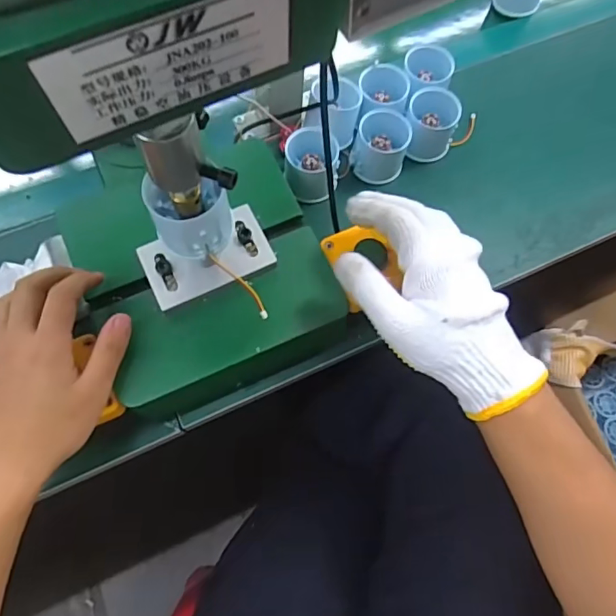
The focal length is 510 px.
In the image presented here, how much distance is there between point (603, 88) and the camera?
597mm

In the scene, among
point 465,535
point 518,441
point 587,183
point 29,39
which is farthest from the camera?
point 587,183

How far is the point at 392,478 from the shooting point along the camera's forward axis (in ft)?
1.49

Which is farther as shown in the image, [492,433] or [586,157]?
[586,157]

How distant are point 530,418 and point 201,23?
0.30m

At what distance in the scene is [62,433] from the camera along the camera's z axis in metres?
0.35

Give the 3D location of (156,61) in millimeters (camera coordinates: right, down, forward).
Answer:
(-45, -73, 153)

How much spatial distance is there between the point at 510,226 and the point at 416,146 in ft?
0.42

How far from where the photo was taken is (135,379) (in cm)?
39.4

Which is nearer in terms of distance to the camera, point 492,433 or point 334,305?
point 492,433

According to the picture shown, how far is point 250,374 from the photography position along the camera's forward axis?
1.490 ft

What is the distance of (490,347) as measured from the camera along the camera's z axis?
13.36 inches

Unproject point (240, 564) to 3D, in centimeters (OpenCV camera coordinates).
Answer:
(-7.4, 28.1, 56.2)

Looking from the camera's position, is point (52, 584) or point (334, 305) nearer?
point (334, 305)

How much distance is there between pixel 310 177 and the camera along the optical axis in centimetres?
50.2

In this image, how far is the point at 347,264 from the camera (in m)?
0.36

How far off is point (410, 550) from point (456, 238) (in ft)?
0.89

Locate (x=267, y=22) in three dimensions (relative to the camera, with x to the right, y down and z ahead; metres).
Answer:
(-0.013, -0.089, 0.160)

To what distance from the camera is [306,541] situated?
1.804ft

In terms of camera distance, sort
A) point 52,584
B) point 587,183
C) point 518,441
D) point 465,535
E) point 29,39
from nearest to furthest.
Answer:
point 29,39 → point 518,441 → point 465,535 → point 587,183 → point 52,584

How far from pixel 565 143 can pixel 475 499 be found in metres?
0.41

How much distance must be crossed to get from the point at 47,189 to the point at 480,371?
1.467 ft

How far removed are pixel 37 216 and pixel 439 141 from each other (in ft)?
1.35
